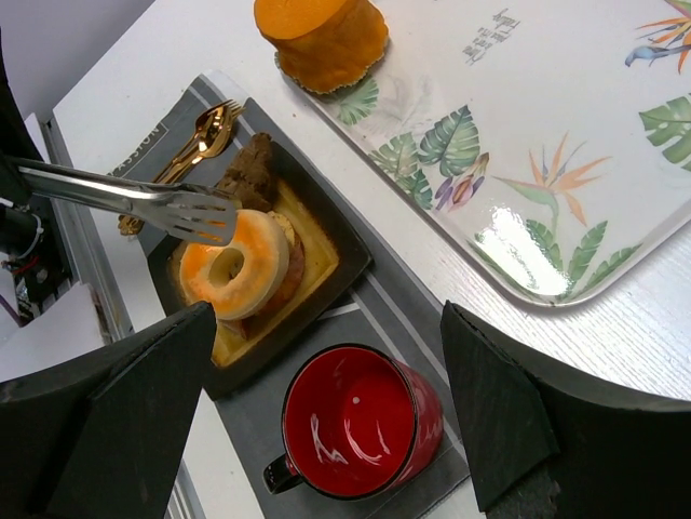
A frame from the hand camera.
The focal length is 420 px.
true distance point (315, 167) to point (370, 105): 8.3 cm
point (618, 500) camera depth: 6.2 cm
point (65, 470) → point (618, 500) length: 8.6 cm
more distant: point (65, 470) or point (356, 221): point (356, 221)
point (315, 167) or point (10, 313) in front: point (315, 167)
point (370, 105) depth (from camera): 42.9 cm
